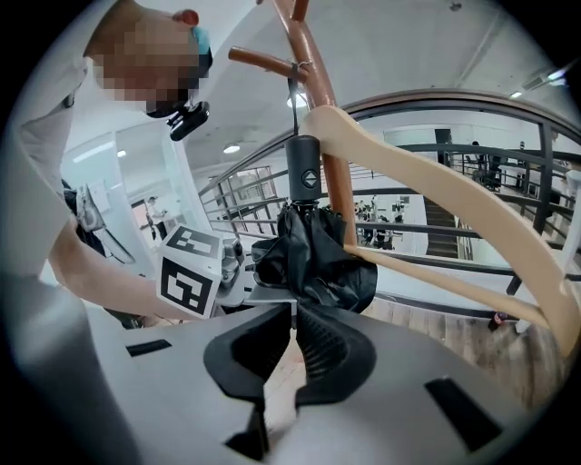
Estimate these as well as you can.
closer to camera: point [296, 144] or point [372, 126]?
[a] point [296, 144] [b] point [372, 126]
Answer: [a]
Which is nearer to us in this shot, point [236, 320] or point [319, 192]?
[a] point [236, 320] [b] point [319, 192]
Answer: [a]
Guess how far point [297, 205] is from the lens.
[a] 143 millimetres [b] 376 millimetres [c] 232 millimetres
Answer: [a]
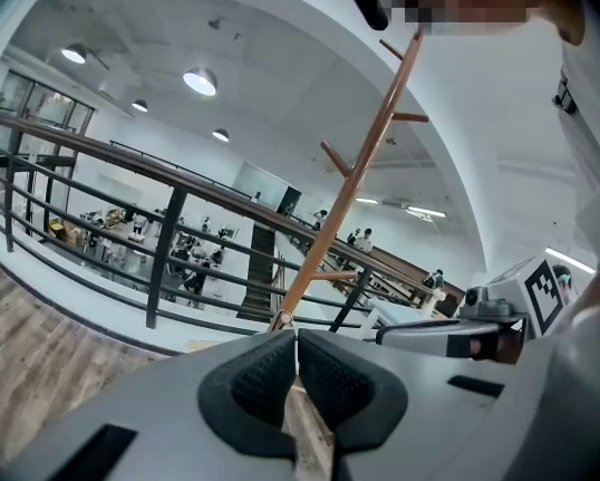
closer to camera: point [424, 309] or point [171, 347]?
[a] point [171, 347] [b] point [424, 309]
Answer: [a]
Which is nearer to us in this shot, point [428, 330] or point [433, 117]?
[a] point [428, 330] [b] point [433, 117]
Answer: [a]
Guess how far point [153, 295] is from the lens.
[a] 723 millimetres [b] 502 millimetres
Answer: [a]
